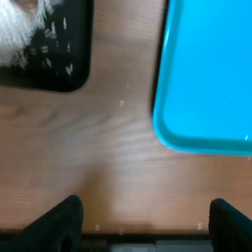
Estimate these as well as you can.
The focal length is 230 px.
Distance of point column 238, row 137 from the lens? About 29.6 cm from the camera.
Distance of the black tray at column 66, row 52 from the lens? About 24.1 cm from the camera.
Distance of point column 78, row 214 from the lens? About 9.4 cm from the camera.
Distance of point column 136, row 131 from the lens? About 28.9 cm from the camera.
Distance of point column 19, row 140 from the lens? About 28.8 cm from the camera.
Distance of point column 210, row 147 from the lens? About 28.9 cm from the camera.
